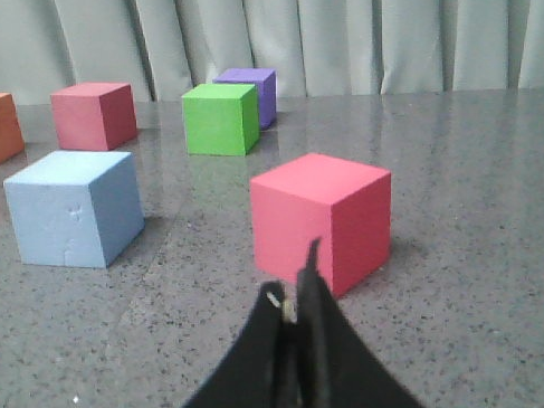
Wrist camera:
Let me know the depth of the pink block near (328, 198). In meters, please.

0.293 meters

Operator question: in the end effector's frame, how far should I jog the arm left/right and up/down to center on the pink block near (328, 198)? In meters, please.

Right 0.021 meters and down 0.045 meters

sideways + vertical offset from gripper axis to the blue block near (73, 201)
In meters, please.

Left 0.135 meters and down 0.067 meters

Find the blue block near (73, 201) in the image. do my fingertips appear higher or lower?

Lower

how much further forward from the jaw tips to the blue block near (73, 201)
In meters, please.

0.219 meters

